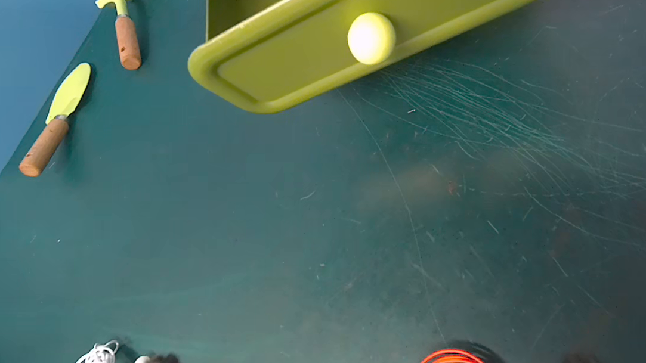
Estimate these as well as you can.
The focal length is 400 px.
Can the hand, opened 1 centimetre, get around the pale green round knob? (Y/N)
N
